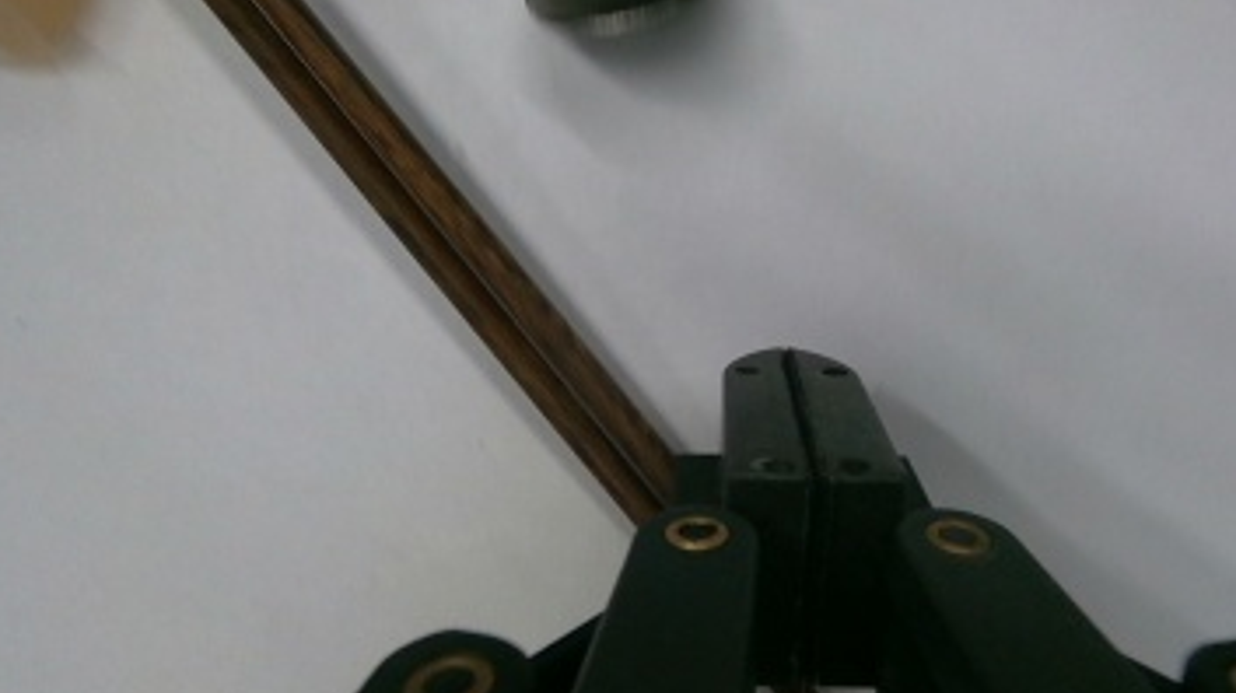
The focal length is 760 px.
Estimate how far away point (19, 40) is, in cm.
13.8
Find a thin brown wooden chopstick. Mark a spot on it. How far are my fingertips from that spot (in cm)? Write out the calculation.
Where the fingertips would meet: at (767, 398), depth ~ 11.2 cm
Thin brown wooden chopstick: at (632, 449), depth ~ 11.4 cm
Ahead = object depth - fingertip depth = 11.4 - 11.2 = 0.2 cm
Right of the fingertips ~ -2.0 cm
Down from the fingertips ~ 0.8 cm
Straight-line distance = sqrt(ahead**2 + right**2 + down**2) = sqrt(0.2**2 + (-2.0)**2 + 0.8**2) = 2.2 cm
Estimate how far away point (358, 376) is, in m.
0.118
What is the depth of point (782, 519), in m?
0.074
